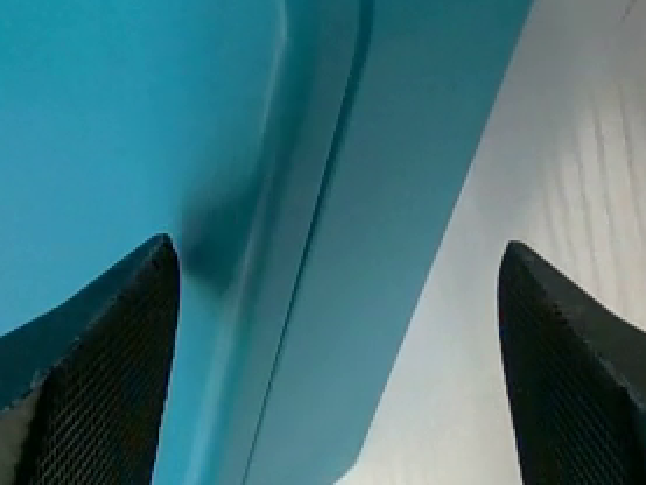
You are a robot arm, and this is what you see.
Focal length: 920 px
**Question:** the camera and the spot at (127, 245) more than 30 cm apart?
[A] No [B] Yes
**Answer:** A

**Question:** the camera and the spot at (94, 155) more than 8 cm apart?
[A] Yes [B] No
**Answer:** A

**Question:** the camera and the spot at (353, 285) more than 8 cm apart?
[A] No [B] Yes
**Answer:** B

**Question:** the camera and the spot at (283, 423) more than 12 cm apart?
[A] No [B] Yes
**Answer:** B

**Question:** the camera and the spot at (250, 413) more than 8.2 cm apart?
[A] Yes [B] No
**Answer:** A

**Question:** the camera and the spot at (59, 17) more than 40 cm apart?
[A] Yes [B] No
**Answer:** B

